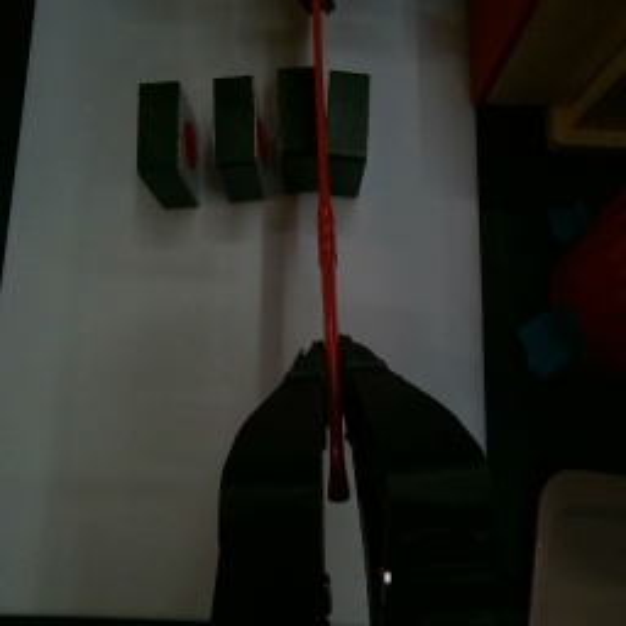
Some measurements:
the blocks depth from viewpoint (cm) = 16.1
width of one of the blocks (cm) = 1.6
